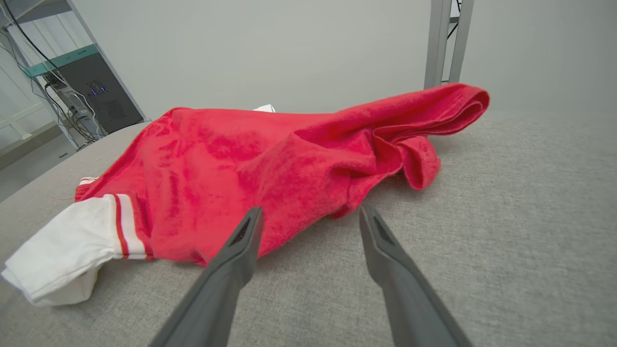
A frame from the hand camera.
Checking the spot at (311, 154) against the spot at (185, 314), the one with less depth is the spot at (185, 314).
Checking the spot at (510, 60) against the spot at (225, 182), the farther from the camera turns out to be the spot at (510, 60).
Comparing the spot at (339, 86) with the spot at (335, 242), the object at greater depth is the spot at (339, 86).
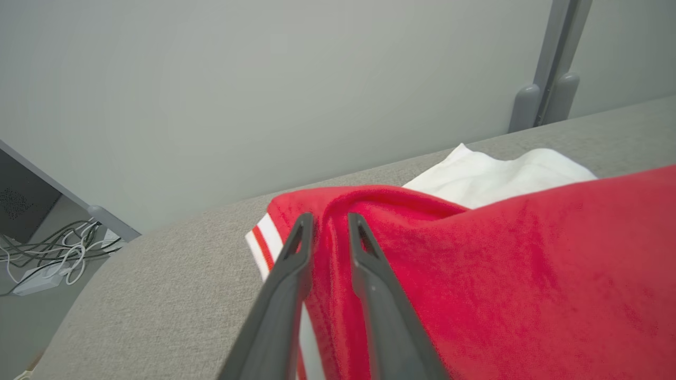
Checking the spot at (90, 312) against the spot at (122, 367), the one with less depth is the spot at (122, 367).
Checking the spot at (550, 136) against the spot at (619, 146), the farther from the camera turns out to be the spot at (550, 136).
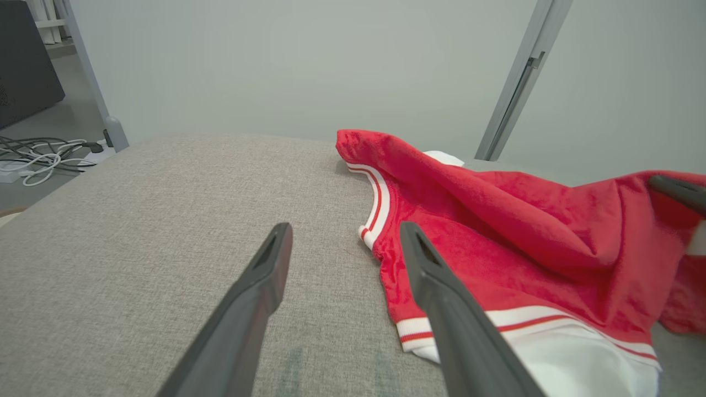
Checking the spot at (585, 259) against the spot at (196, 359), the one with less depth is the spot at (196, 359).
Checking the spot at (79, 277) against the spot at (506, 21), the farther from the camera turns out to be the spot at (506, 21).
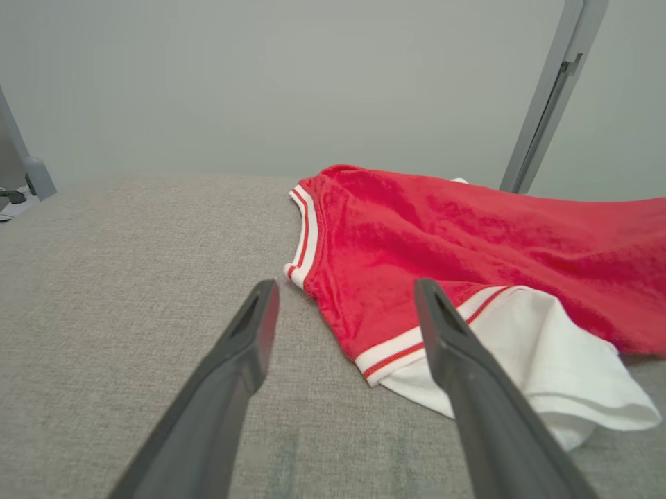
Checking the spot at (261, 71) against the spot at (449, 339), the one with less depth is the spot at (449, 339).
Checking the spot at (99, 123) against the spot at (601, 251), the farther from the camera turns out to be the spot at (99, 123).
